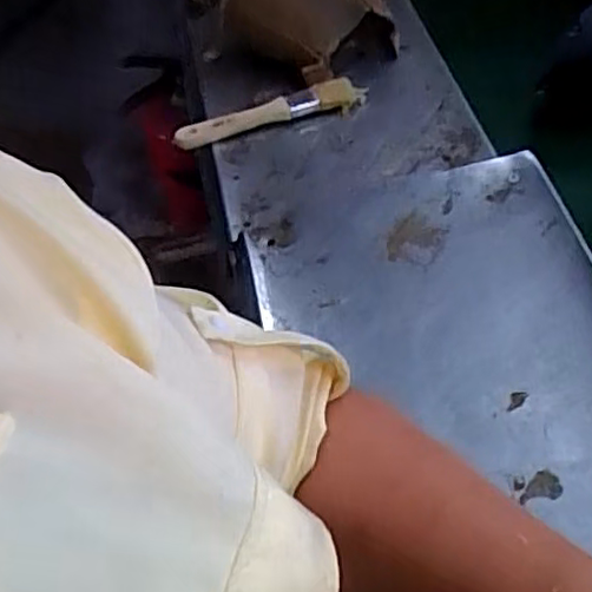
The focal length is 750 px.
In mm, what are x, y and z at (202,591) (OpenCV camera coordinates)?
(-29, 91, 231)

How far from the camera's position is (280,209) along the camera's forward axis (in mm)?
634

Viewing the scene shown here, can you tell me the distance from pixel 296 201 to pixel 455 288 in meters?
0.17

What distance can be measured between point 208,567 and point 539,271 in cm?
35.6

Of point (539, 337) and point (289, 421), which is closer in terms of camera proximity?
point (289, 421)

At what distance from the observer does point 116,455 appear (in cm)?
21.8

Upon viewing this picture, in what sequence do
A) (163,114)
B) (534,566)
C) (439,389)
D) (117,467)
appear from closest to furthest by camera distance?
(117,467)
(534,566)
(439,389)
(163,114)

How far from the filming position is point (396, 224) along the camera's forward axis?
573 mm

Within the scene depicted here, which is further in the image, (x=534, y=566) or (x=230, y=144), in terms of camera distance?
(x=230, y=144)

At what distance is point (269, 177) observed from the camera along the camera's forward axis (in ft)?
2.16

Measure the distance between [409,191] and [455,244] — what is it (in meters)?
0.07

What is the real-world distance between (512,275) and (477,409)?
0.11 metres

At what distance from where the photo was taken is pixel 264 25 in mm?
764

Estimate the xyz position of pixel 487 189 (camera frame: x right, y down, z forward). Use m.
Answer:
(0.146, -0.081, 0.571)

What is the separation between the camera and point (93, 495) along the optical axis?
0.21 meters

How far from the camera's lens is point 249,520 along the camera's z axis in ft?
0.81

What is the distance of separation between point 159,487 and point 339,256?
0.36 metres

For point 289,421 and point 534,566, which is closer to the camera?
point 534,566

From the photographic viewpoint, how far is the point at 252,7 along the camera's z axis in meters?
0.76

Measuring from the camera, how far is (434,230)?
56.3 cm

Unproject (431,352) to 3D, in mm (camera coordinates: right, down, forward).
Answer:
(91, 38, 501)

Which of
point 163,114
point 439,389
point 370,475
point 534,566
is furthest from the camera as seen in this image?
point 163,114

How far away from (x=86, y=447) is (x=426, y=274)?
367 millimetres
